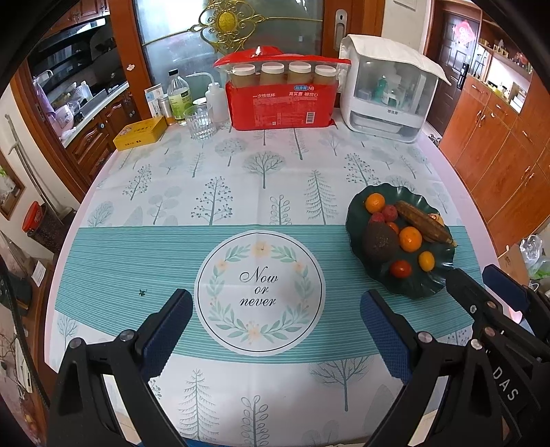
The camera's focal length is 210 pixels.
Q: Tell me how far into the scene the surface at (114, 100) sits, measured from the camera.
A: 111.9 cm
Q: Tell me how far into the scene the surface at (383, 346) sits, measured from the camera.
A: 7.9 cm
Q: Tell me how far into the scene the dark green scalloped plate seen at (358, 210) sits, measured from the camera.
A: 36.2 cm
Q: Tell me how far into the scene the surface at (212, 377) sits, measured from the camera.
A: 24.2 cm
